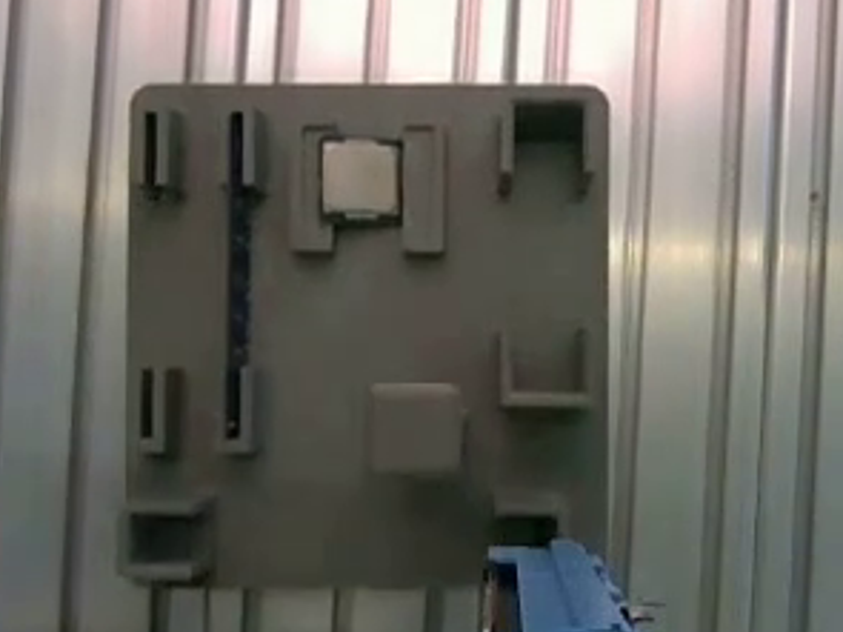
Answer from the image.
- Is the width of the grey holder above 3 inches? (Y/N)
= Y.
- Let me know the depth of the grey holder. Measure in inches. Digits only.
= 19.2
